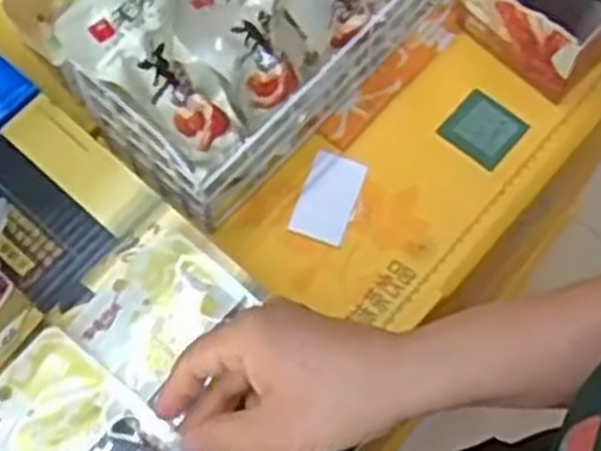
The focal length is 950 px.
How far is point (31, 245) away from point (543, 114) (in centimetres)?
34.1

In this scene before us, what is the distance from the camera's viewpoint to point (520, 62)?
0.628 m

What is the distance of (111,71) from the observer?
51.4 cm

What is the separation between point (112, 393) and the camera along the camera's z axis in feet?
1.663

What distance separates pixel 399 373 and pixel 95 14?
251 mm

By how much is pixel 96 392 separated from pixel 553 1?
369 mm

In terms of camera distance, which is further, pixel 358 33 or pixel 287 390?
pixel 358 33

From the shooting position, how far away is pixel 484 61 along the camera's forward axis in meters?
0.646

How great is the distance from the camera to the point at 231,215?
0.599 m

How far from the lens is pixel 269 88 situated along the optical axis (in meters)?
0.546

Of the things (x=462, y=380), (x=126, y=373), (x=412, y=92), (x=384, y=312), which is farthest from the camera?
(x=412, y=92)

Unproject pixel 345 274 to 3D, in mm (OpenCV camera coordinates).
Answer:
(28, 30, 594)

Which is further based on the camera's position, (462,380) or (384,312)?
(384,312)

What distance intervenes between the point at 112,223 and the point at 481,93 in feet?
0.868

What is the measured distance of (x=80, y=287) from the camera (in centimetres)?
53.5

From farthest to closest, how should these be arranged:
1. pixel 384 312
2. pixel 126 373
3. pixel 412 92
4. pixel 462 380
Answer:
1. pixel 412 92
2. pixel 384 312
3. pixel 126 373
4. pixel 462 380

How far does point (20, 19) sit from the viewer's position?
0.657m

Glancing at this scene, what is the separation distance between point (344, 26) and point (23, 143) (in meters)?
0.207

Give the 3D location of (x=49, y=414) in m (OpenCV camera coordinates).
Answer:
(-0.132, 0.099, 0.501)

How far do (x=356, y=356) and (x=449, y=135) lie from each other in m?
0.261

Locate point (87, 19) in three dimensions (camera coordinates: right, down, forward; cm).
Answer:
(-11.4, -11.0, 50.2)

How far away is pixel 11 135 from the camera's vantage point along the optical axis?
56.6cm
